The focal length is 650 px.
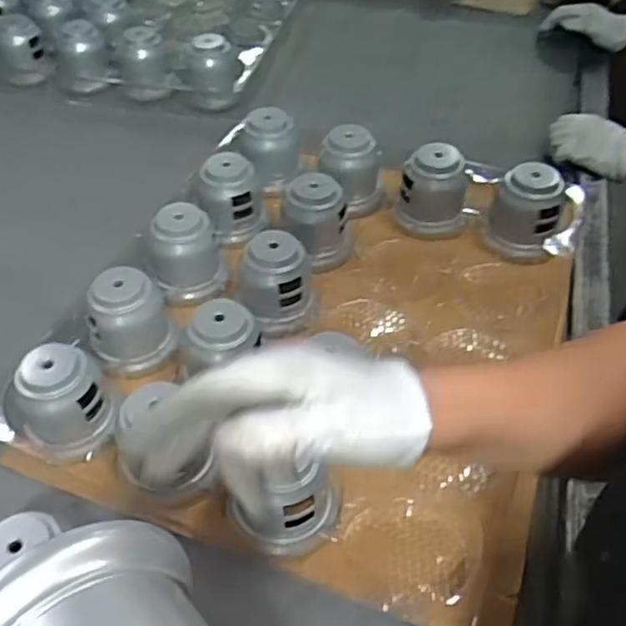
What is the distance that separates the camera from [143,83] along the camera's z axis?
3.354 feet

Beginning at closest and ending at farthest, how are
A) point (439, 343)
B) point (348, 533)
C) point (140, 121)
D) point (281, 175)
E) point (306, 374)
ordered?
1. point (306, 374)
2. point (348, 533)
3. point (439, 343)
4. point (281, 175)
5. point (140, 121)

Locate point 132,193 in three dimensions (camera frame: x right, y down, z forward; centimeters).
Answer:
(-30.5, -20.1, 110.2)

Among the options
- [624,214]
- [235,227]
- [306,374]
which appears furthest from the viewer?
[624,214]

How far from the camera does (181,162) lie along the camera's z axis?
106.9cm

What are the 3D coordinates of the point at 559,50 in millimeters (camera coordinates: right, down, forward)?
(430, -458, 1191)

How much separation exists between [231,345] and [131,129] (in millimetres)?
629

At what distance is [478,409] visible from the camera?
331 mm

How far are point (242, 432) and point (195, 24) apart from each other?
1.172 m

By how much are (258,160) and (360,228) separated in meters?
0.159

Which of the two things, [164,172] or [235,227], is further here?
[164,172]

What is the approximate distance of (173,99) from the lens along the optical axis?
1.007m

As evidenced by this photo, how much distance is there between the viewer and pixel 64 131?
106.8 cm

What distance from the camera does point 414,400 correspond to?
30.7cm

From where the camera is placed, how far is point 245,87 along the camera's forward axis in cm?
109.9

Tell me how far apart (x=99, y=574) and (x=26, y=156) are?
1.022 m

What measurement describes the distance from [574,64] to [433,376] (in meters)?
1.040

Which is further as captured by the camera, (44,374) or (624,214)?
(624,214)

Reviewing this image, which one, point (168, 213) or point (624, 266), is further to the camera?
point (624, 266)

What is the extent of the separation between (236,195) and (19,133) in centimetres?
53.1

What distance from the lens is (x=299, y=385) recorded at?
0.299 m

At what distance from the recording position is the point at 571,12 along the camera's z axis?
1.187m

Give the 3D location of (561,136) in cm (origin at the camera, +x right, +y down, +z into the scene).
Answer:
(33.0, -23.4, 90.3)
